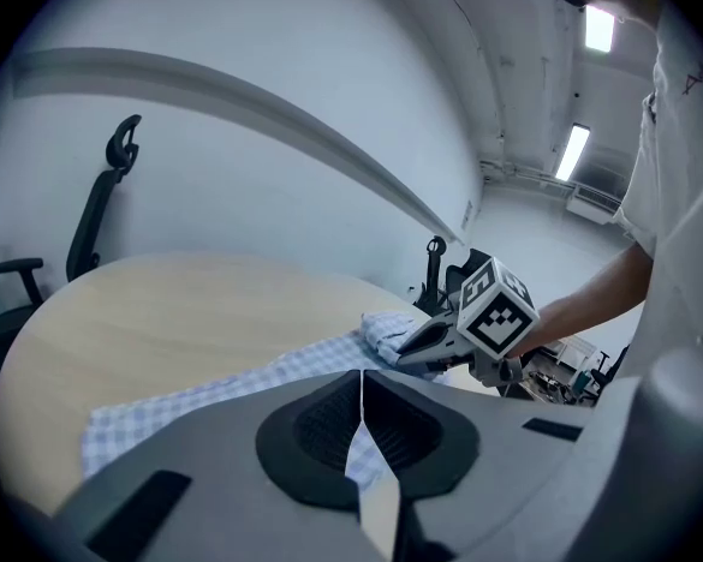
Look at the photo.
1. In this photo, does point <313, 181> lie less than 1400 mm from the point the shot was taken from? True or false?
True.
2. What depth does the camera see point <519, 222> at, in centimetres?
Around 282.8 cm.
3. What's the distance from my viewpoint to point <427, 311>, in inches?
Depth: 61.3 in.
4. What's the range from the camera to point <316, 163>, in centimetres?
It's about 104.5 cm away.
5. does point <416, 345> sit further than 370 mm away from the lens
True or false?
False.
